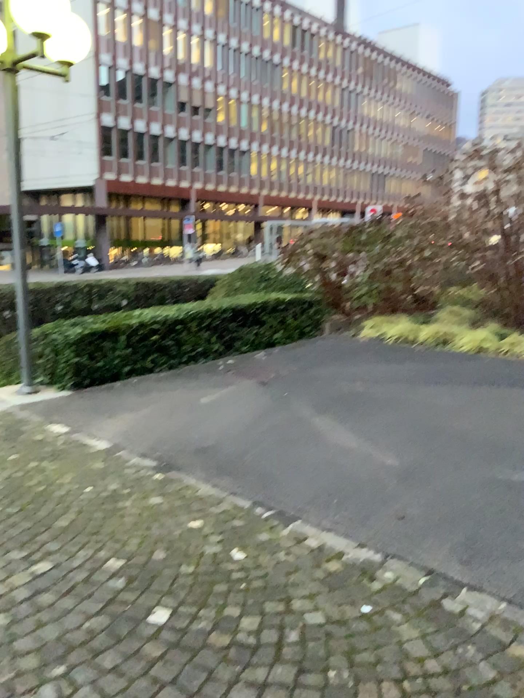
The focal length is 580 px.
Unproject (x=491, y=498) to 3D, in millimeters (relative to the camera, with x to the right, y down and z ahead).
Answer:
(1387, 950, 3494)

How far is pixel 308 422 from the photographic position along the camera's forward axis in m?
4.95

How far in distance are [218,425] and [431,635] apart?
2.81 metres

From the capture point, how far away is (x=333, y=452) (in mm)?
4266

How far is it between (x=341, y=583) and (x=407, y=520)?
2.49 ft

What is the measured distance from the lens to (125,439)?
4.51 m

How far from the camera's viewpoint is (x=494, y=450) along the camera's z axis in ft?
14.3

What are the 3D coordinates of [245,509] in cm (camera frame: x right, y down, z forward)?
(-9, 97, 335)

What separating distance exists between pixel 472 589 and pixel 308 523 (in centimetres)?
91

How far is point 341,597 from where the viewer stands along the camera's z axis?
2.52 meters

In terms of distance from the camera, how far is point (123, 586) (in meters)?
2.60

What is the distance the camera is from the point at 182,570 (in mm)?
2721

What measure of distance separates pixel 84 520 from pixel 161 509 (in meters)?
0.42

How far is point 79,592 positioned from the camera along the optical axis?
2.56 m

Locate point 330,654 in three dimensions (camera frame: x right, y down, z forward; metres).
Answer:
(0.26, 1.17, 2.16)

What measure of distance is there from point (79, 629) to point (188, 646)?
0.46 m

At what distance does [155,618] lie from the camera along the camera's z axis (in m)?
2.37
